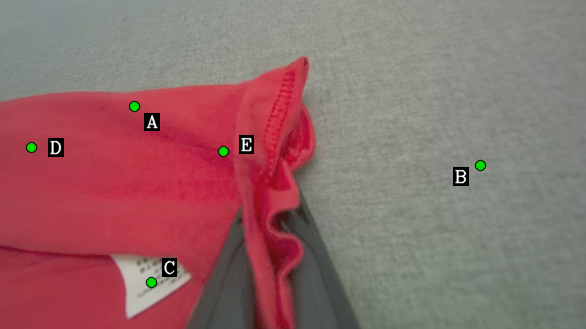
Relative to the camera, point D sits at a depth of 124 millimetres.
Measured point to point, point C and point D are 100 millimetres apart.
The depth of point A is 126 millimetres.
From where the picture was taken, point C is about 86 millimetres away.
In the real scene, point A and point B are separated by 144 millimetres, point to point.
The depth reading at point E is 110 millimetres.
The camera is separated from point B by 98 millimetres.
